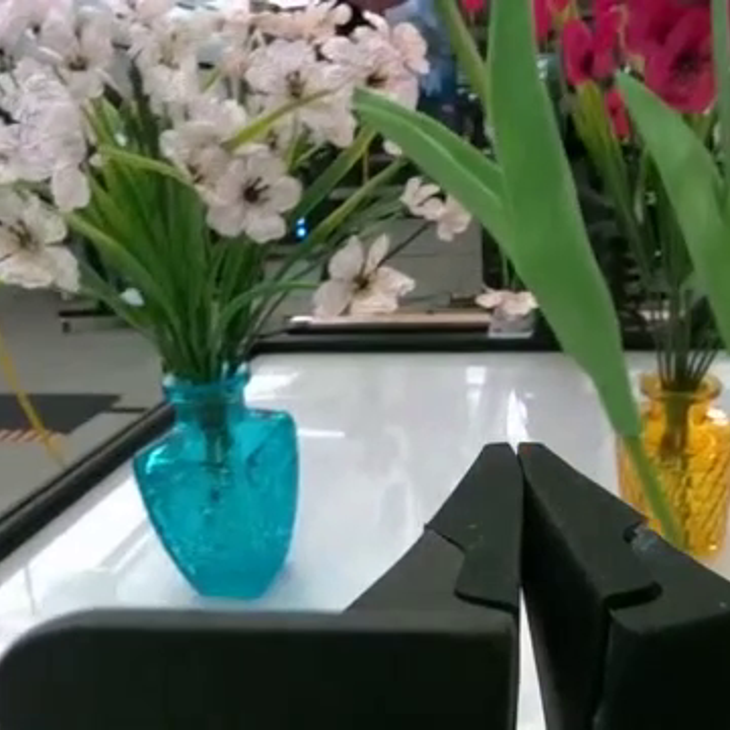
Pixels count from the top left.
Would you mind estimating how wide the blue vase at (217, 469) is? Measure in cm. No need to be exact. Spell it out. Eight centimetres
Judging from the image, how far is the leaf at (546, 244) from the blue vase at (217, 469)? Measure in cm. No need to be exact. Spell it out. Twenty-seven centimetres
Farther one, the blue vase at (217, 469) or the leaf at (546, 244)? The blue vase
